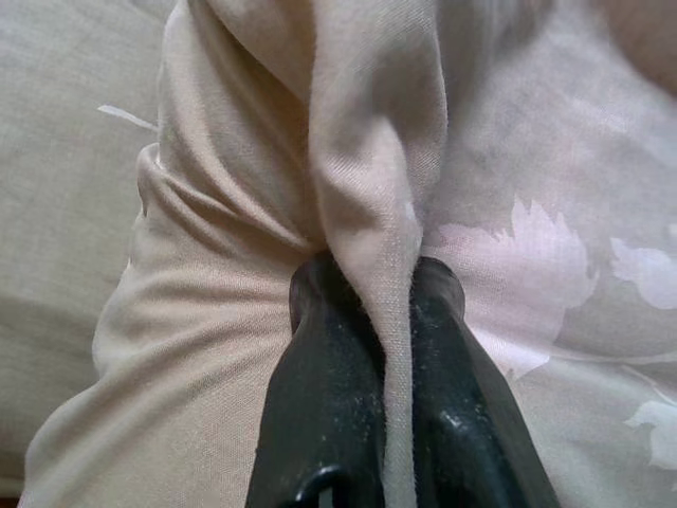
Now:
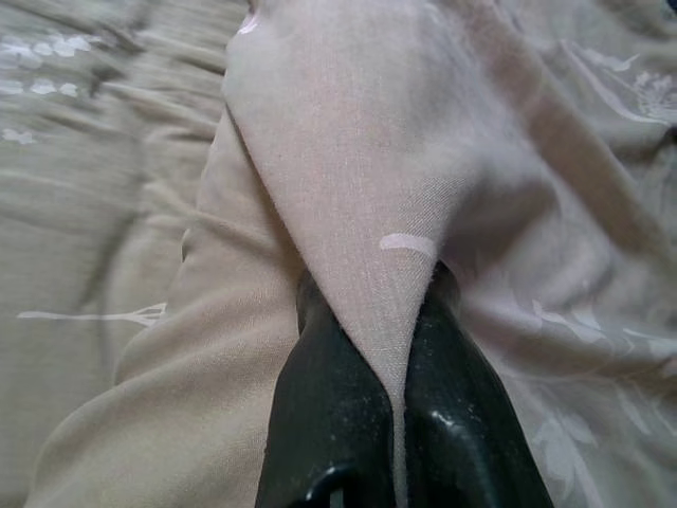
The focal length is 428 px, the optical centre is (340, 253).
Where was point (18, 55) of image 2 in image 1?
out of view
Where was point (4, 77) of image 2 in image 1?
out of view
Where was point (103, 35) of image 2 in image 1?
out of view
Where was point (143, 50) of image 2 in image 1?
out of view
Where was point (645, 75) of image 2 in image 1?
out of view
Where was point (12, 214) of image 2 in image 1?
out of view
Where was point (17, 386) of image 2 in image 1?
[73, 189]
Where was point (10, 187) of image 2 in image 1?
out of view
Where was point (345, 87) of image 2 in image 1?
out of view
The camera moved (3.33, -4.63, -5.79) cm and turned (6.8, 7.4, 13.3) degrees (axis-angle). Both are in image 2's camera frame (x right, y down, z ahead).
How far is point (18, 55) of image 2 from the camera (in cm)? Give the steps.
In image 1: out of view, so can't triangulate
Depth: about 26.2 cm
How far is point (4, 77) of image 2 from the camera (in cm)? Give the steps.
In image 1: out of view, so can't triangulate
Depth: about 25.5 cm
